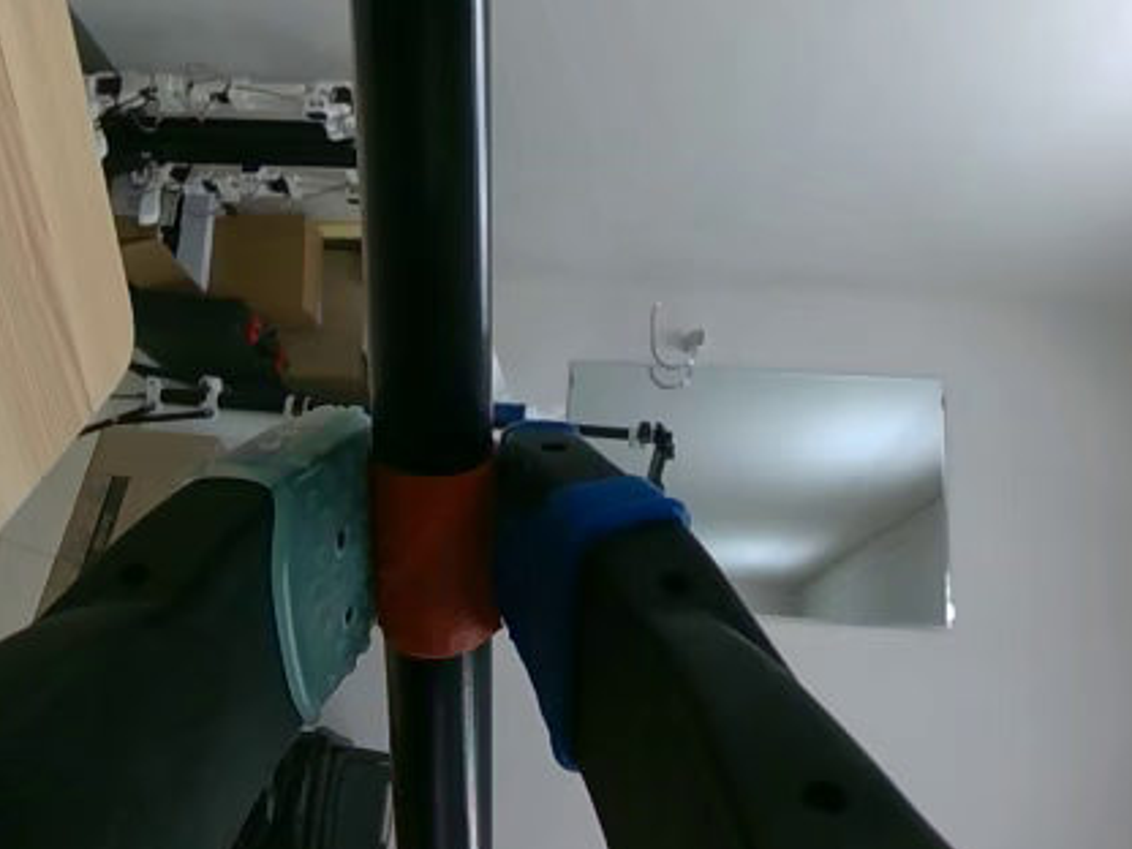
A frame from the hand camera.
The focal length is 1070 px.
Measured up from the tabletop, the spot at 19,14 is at 0.0 cm.
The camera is 33.1 cm above the tabletop.
